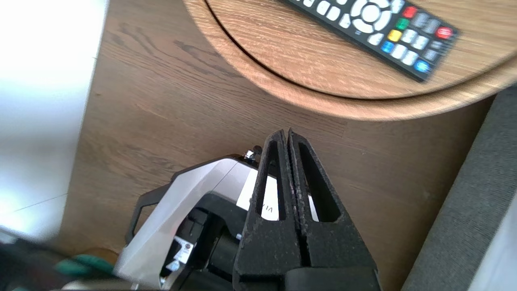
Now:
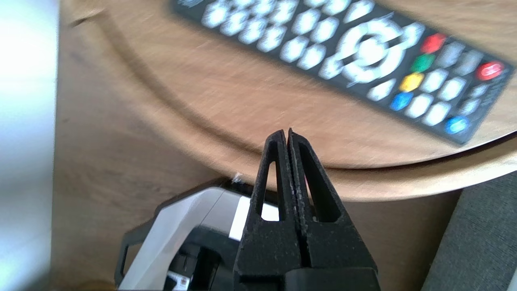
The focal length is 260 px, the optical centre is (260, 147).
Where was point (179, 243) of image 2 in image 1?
[188, 208]
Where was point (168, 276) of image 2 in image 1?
[174, 240]
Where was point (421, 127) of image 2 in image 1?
[399, 67]
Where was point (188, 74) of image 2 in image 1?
[248, 22]
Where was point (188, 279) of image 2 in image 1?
[192, 245]
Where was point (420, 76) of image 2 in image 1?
[400, 32]
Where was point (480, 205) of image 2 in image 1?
[462, 201]
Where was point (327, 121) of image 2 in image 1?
[338, 62]
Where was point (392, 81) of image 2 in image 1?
[383, 33]
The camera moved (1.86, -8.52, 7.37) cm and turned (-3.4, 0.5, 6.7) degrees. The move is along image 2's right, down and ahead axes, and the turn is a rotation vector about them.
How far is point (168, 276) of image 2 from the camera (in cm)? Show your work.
In image 1: (174, 240)
Lens distortion: small
Corrected for the turn = (174, 240) rotated by (3.4, -0.5, -6.7) degrees = (184, 232)
Disparity in y = 232 - 276 = -44 px
Pixels from centre = 232 - 147 = 85 px
Depth = (focal length * move down - pixels from centre * move ahead) / disparity = (260 * (-8.52) - 85 * 7.37) / (-44) = (-2215.2 - 626.45) / (-44) = -2841.65 / (-44) = 64.6 cm
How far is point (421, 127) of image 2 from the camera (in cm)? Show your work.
In image 1: (399, 67)
Lens distortion: small
Corrected for the turn = (399, 67) rotated by (3.4, -0.5, -6.7) degrees = (388, 34)
Disparity in y = 34 - 127 = -93 px
Pixels from centre = 34 - 147 = -113 px
Depth = (focal length * move down - pixels from centre * move ahead) / disparity = (260 * (-8.52) - (-113) * 7.37) / (-93) = (-2215.2 - (-832.81)) / (-93) = -1382.39 / (-93) = 14.9 cm
